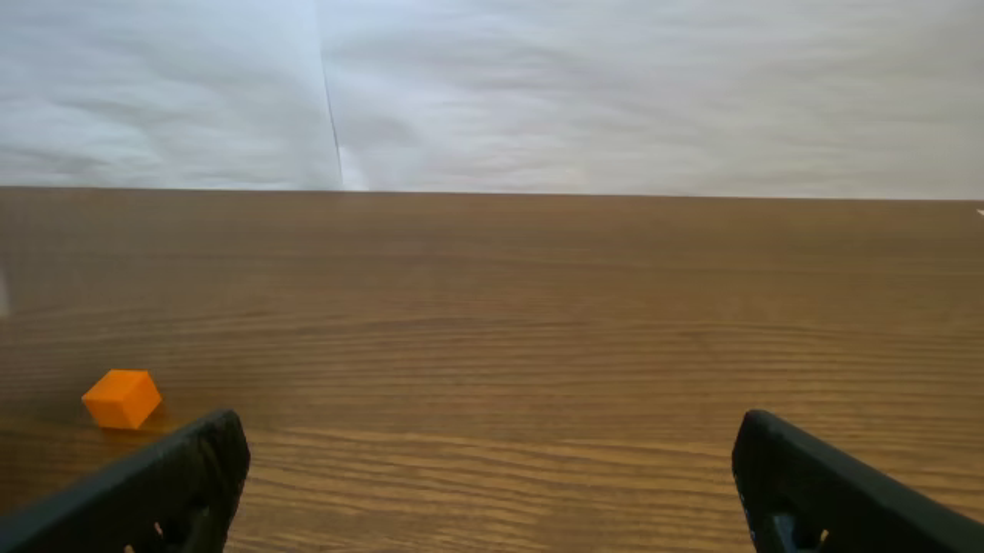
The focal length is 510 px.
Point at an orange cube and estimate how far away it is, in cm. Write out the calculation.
Location: (122, 398)
Edge pixels: (98, 425), (148, 375)
Apparent size = √((148 - 98)² + (425 - 375)²) = 71 px
Real size ≈ 4.4 cm
Distance from the camera = focal length · real size / apparent size = 510 · 4.4 / 71 = 31.6 cm
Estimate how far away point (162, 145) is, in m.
0.64
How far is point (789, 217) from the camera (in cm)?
57.3
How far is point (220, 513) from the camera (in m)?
0.09
